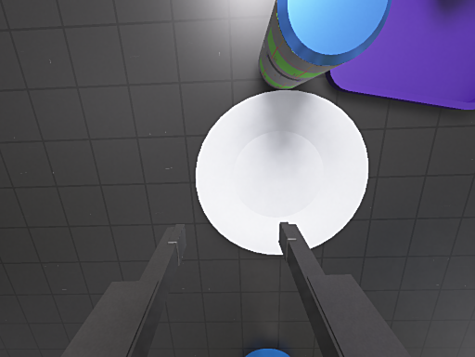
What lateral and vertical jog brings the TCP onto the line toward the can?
right: 4 centimetres, up: 11 centimetres
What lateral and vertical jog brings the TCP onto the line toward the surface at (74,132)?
left: 18 centimetres, up: 5 centimetres
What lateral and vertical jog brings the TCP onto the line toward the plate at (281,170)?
right: 6 centimetres, up: 1 centimetre
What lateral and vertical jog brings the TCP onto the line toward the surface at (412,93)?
right: 19 centimetres, up: 10 centimetres
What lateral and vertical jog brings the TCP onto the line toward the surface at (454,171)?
right: 26 centimetres, up: 1 centimetre
